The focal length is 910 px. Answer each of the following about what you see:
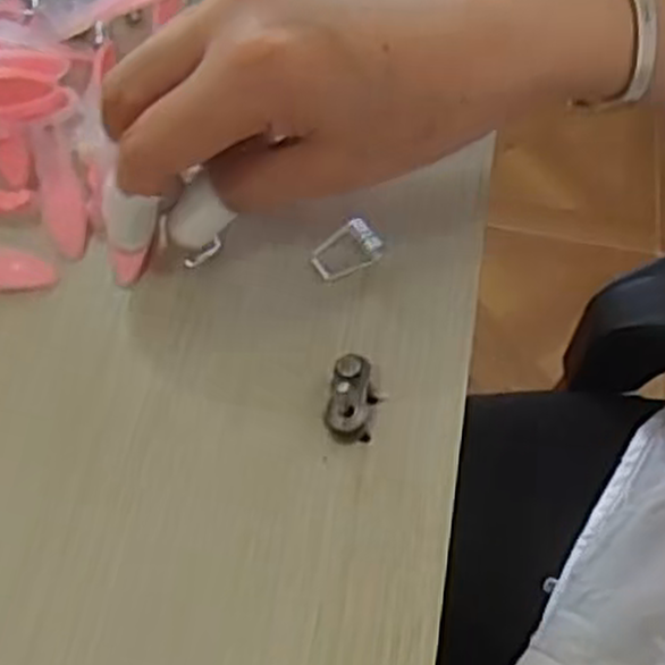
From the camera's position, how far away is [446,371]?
11.25 inches

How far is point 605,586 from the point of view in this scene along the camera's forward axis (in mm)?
363

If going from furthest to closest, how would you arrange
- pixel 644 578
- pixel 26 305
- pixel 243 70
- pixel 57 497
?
pixel 644 578
pixel 26 305
pixel 57 497
pixel 243 70

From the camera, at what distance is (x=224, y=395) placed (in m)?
0.275

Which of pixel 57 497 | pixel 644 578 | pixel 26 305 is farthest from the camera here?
pixel 644 578

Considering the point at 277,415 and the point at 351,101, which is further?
the point at 277,415

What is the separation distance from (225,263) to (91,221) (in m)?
0.047

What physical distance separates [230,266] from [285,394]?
0.166 ft

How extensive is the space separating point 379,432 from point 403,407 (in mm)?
11

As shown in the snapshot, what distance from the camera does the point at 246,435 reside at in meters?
0.270

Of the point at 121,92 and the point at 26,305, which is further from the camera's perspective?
the point at 26,305

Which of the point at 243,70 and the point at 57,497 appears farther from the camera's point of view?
the point at 57,497

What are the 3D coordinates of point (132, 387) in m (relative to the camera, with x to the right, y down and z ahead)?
(-0.061, 0.016, 0.276)

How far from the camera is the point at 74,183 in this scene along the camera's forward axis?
0.307m

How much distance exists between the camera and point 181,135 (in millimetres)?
237

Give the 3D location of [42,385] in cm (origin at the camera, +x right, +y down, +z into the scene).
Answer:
(-8.8, 1.6, 27.5)

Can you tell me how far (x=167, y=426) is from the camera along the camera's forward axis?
0.888 ft

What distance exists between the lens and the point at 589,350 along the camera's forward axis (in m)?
0.480

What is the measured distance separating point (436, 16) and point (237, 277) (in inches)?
4.23

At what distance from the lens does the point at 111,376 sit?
27.7cm

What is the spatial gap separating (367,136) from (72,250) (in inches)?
4.60

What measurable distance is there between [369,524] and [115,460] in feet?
0.247

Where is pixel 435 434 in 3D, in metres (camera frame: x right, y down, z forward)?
(0.030, 0.029, 0.274)
